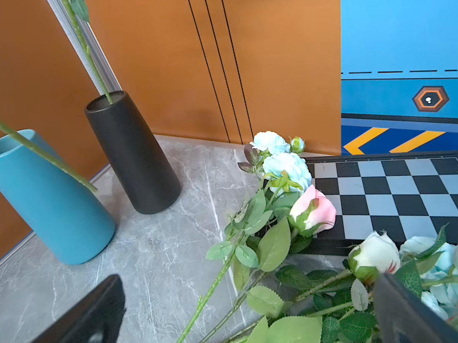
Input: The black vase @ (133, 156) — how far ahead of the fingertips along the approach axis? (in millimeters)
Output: 306 millimeters from the fingertips.
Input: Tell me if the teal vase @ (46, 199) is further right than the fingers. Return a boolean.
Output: False
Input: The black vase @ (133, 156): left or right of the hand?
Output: Left, as far as I can tell.
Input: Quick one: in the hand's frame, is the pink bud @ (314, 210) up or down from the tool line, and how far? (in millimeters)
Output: The TCP, moving up or down in the tool frame to center on the pink bud @ (314, 210), needs to go 129 millimeters down.
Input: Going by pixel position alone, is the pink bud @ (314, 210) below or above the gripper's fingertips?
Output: The pink bud @ (314, 210) appears above the gripper's fingertips in the picture.
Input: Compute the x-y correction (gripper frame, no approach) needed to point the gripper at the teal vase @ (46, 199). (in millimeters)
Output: The in-plane displacement from the gripper axis to the teal vase @ (46, 199) amounts to 295 millimeters to the left and 146 millimeters down.
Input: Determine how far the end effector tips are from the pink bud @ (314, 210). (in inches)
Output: Around 9.7 inches, I'd say.
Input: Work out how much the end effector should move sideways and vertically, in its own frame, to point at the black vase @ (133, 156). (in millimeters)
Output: Shift 195 millimeters to the left and 122 millimeters down.
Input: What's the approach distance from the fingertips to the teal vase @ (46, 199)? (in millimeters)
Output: I'd say 230 millimeters.
